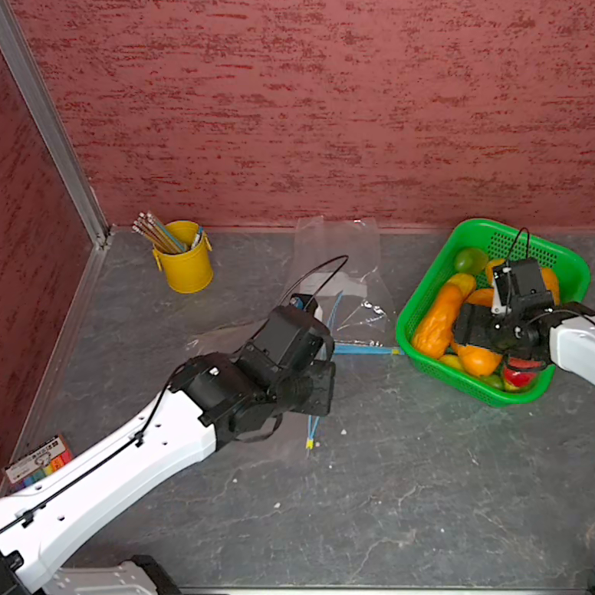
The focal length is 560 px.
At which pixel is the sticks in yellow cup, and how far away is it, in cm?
(145, 223), 99.8 cm
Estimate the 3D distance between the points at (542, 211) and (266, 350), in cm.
85.5
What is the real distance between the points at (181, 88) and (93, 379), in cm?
54.7
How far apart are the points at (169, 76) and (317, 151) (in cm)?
30.1
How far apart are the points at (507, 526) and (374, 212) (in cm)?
67.2
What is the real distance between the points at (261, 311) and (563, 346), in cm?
60.5
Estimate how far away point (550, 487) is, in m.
0.88
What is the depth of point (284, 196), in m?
1.19
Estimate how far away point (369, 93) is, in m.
1.00
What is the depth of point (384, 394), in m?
0.98
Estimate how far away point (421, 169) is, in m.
1.12
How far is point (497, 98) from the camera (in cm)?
100.0
